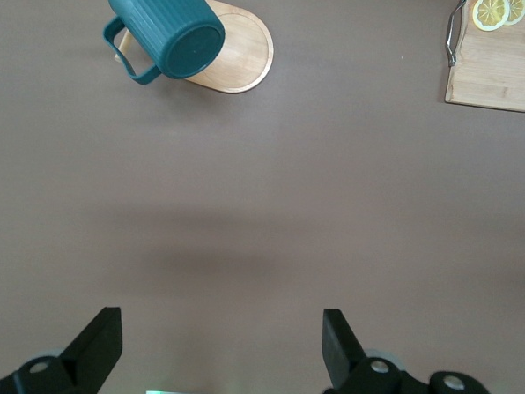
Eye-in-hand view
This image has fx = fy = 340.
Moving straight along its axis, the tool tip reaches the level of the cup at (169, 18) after 0.17 meters.
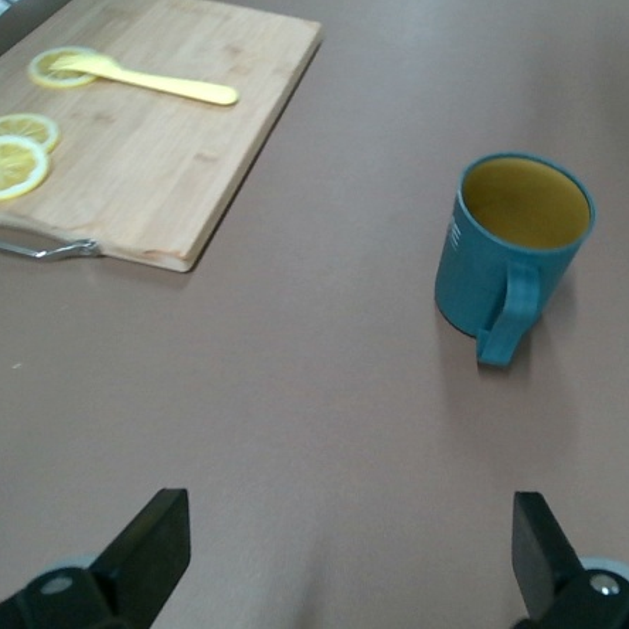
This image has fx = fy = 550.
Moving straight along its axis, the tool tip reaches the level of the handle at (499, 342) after 0.16 meters.
